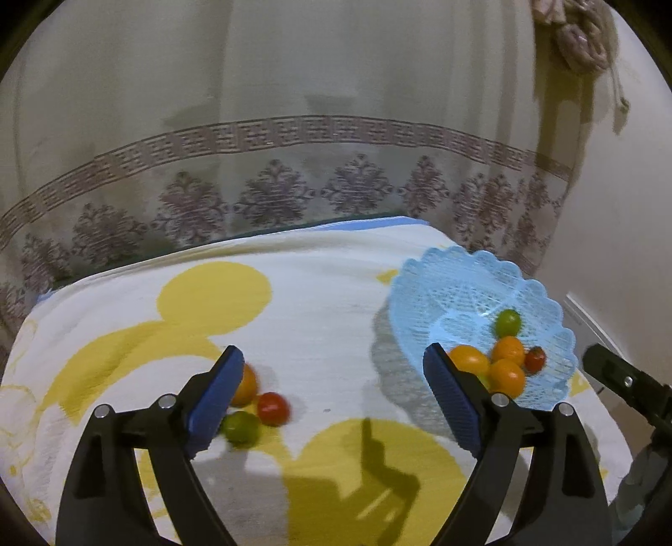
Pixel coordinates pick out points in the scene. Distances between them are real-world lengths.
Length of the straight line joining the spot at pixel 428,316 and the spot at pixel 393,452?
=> Estimated: 14.8 centimeters.
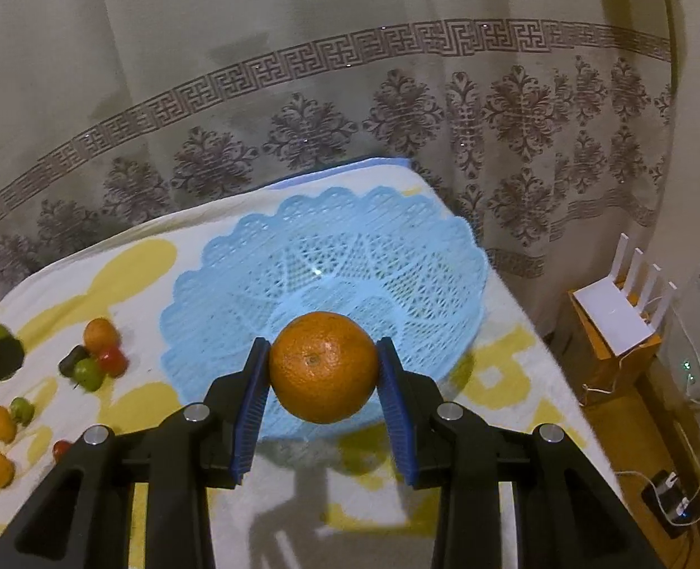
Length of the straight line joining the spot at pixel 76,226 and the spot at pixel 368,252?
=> Estimated: 54.2 centimeters.
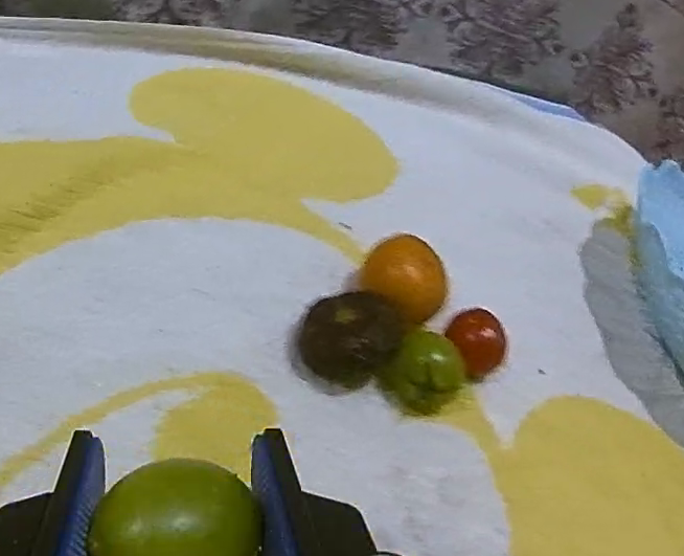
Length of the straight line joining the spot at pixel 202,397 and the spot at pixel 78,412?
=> Estimated: 4.3 centimeters.
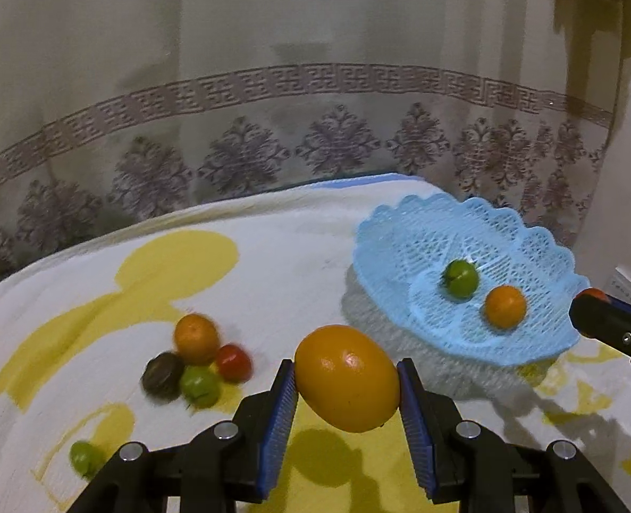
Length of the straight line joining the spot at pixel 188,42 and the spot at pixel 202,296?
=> Estimated: 33.1 centimeters.
